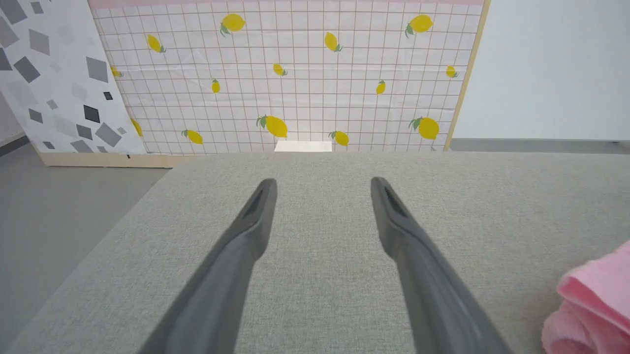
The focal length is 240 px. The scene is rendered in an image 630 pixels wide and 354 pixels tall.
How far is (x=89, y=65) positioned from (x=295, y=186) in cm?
93.3

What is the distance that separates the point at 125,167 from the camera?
1.025 meters

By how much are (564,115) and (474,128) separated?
1.260 ft

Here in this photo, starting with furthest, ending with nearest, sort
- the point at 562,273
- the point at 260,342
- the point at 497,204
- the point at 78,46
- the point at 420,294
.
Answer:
the point at 78,46, the point at 497,204, the point at 562,273, the point at 260,342, the point at 420,294

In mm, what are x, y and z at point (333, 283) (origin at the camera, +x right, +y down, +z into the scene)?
(20, 104, 218)

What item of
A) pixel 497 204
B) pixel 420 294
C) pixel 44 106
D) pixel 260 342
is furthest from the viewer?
pixel 44 106

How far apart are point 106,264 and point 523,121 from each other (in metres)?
1.387

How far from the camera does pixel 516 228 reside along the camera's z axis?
0.260m

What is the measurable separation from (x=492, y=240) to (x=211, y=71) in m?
0.854

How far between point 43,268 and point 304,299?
2.820 ft

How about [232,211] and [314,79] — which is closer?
[232,211]

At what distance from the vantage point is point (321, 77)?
797 millimetres

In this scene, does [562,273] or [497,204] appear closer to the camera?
[562,273]

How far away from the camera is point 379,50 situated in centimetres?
74.6

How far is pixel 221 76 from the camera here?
807 millimetres

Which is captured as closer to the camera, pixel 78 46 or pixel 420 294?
pixel 420 294

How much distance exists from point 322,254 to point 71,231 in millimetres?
924

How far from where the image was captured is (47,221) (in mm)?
774

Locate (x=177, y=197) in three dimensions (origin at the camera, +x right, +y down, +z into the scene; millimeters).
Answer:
(-190, 42, 342)

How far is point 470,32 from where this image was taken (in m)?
0.705

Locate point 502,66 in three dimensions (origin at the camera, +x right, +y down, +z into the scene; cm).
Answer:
(72.1, -38.7, 89.4)

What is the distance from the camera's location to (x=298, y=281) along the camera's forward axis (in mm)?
221

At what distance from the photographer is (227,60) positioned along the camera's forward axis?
2.556 ft
